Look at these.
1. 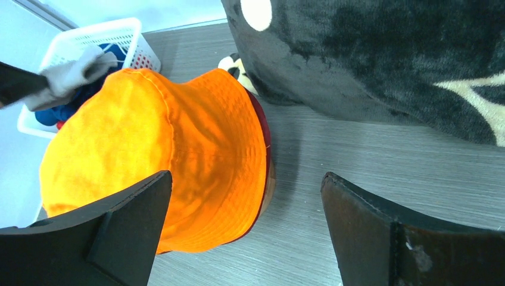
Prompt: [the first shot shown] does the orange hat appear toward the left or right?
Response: left

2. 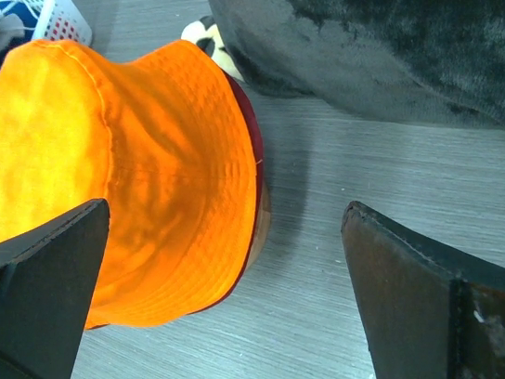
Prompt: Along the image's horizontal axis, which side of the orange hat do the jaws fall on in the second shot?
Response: right

